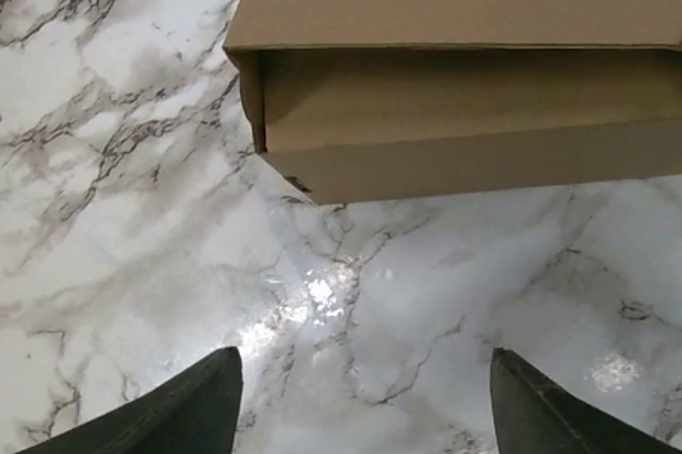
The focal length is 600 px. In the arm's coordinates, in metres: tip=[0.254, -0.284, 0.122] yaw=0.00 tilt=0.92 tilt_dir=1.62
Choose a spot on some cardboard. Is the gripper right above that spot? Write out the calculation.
Cardboard: pixel (523, 61)
Going straight down, the gripper lands at: (392, 344)
Gap right in the picture ≈ 0.042 m
Gap up in the picture ≈ 0.082 m
Picture right, in the arm's axes = (cos(yaw), sin(yaw)) = (cos(0.00), sin(0.00)) = (1.000, 0.000)
Picture up, in the arm's axes = (-sin(yaw), cos(yaw)) = (0.000, 1.000)
Move = gap right × picture right + gap up × picture up = 0.042 × (1.000, 0.000) + 0.082 × (0.000, 1.000) = (0.042, 0.082) m
Goal = tip + move = (0.254, -0.284) + (0.042, 0.082) = (0.296, -0.202) m
Length of the move = √(0.042² + 0.082²) = 0.092 m
Lined up (within 0.02 m)? 0.092 ≥ 0.02, so no
